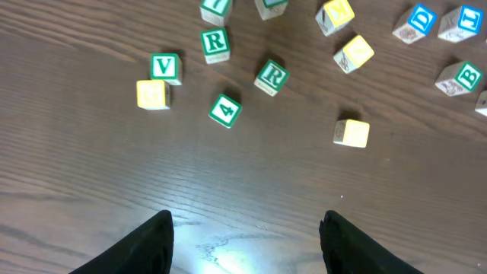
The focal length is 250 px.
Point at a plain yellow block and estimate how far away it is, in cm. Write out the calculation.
Pixel: (352, 129)
Endpoints: (335, 130), (368, 135)
Apparent size = √((368 − 335)² + (135 − 130)²) = 33 px
Actual size ≈ 3.9 cm
Depth = focal length × actual size ÷ apparent size = 250 × 3.9 ÷ 33 = 29.5 cm
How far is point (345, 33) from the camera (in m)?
0.330
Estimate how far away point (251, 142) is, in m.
0.320
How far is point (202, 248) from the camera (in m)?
0.315
